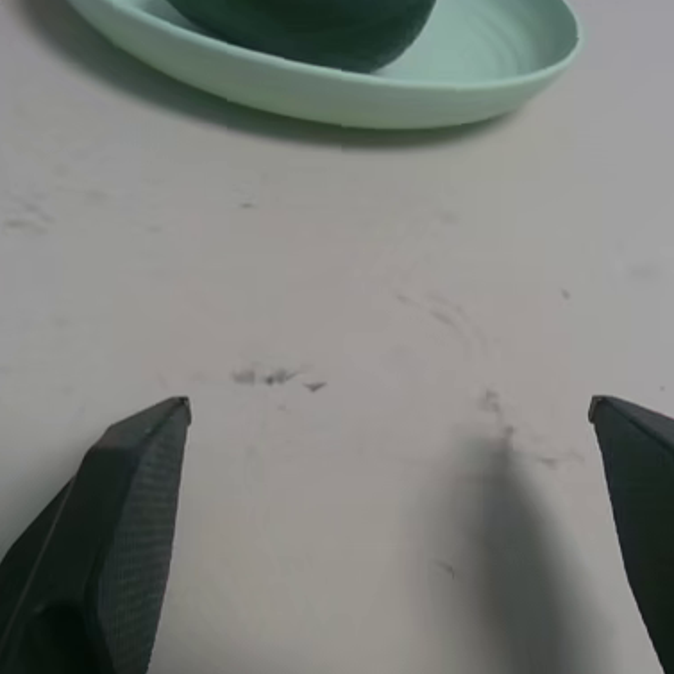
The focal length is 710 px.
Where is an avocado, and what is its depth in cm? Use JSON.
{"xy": [303, 0], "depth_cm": 19.3}
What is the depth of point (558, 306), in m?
0.18
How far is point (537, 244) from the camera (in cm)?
19.6
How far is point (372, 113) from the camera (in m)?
0.20
